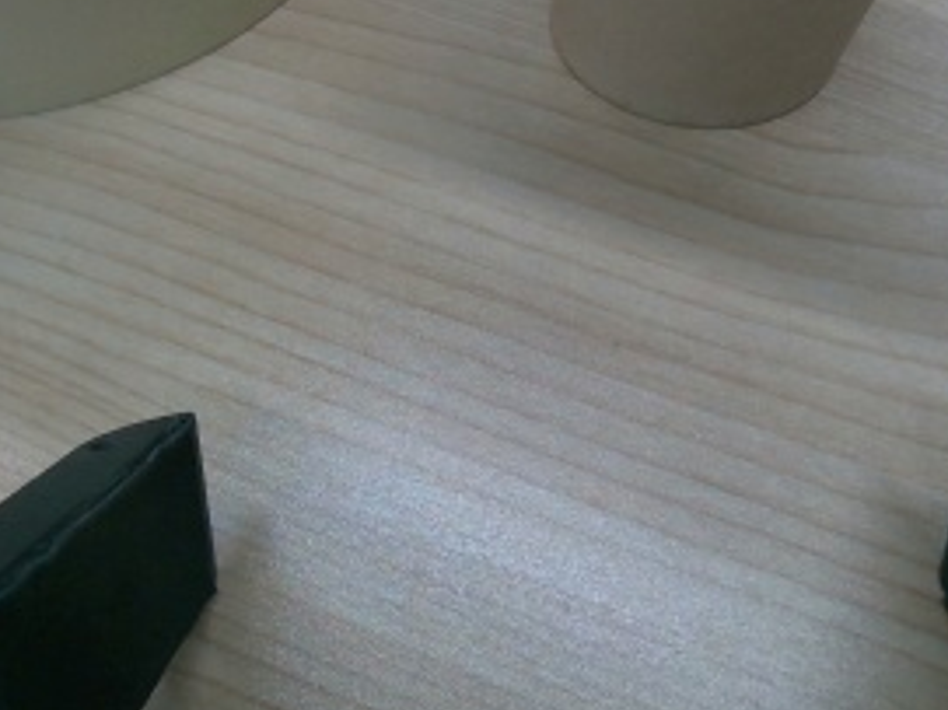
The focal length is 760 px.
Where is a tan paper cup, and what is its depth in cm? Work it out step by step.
Position in the image: (708, 50)
Edge pixels: (561, 48), (841, 48)
Apparent size = 841 − 561 = 280 px
True size ≈ 4.7 cm
Distance = focal length × true size ÷ apparent size = 760 × 4.7 ÷ 280 = 12.8 cm
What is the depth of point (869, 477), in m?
0.104
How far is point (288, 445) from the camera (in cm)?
10.7
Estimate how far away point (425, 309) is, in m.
0.117
